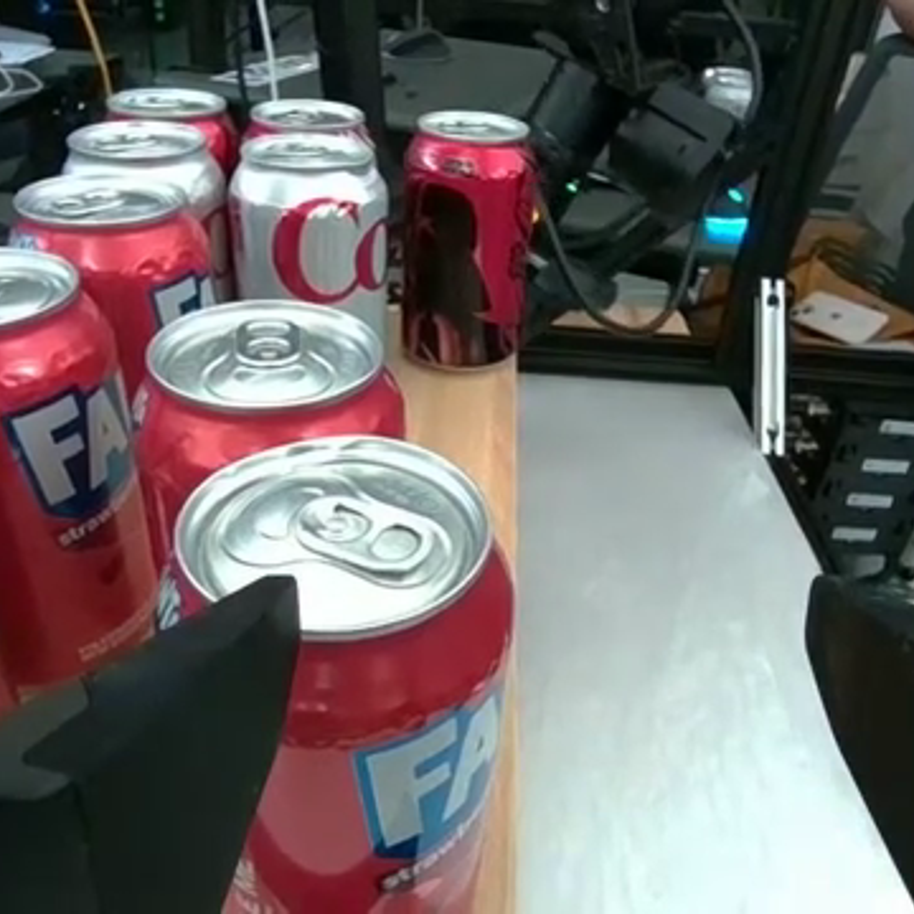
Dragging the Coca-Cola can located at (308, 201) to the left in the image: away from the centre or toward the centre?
away from the centre
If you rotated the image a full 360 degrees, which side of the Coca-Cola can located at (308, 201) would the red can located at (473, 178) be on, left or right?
right
